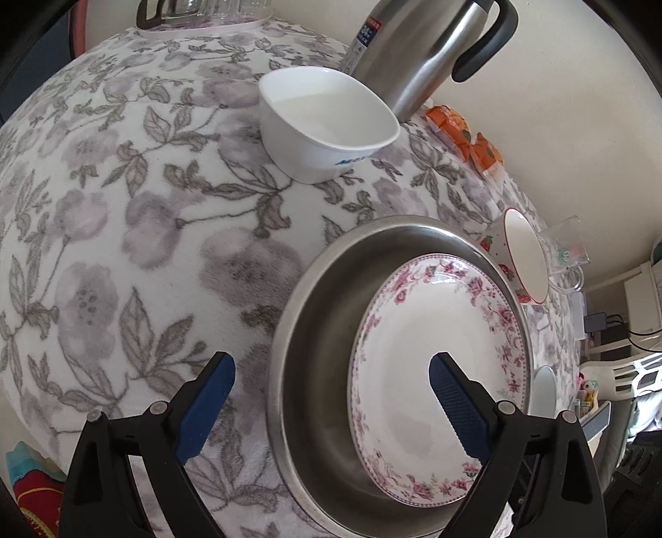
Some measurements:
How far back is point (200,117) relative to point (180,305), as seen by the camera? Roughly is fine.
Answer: about 0.04 m
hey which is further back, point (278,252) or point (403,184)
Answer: point (403,184)
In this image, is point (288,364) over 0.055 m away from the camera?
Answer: yes
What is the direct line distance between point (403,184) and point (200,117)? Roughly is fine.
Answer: about 0.22 m
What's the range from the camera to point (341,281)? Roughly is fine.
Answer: about 0.14 m
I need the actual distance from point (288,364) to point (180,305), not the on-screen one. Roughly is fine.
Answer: about 0.09 m
